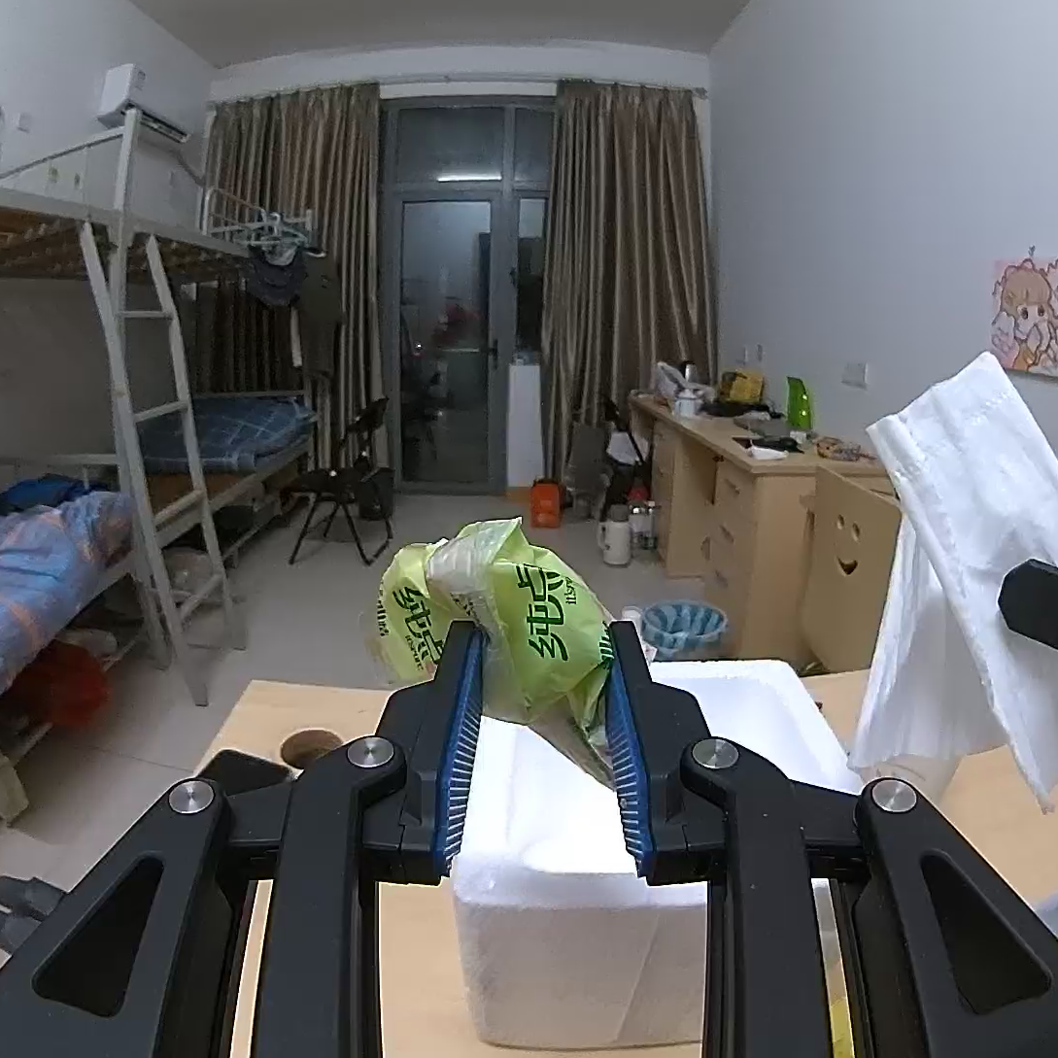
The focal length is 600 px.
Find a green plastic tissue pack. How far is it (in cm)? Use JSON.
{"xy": [543, 621], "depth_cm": 10.3}
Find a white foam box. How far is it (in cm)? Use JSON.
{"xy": [575, 954], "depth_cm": 17.1}
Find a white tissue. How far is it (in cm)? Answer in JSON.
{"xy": [985, 494], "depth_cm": 11.4}
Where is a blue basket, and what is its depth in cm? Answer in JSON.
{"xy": [672, 621], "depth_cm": 174.0}
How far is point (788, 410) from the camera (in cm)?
240.1
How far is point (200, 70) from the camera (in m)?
2.740
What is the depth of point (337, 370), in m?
3.408
